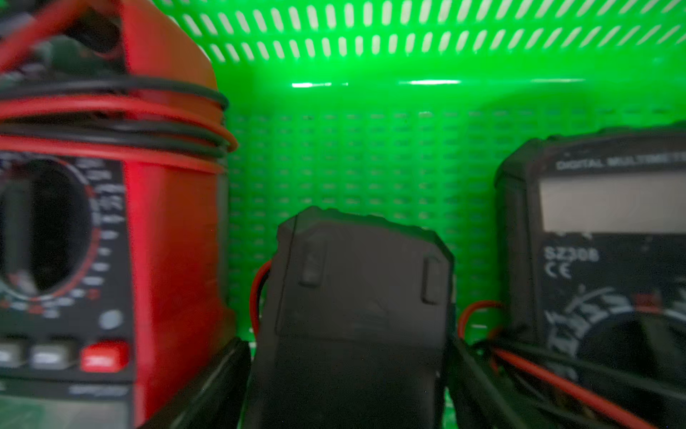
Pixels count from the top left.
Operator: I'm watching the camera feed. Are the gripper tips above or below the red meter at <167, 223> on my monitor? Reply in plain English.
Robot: In the image, the gripper tips are below the red meter at <167, 223>.
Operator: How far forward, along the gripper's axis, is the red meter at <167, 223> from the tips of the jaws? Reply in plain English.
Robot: Approx. 7 mm.
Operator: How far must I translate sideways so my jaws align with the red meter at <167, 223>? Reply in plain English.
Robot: Probably 60 mm left.
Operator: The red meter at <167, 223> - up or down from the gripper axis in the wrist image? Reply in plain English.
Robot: Up from the camera's view.
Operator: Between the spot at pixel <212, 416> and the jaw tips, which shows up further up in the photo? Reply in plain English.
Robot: In the photo, the jaw tips appear further up.
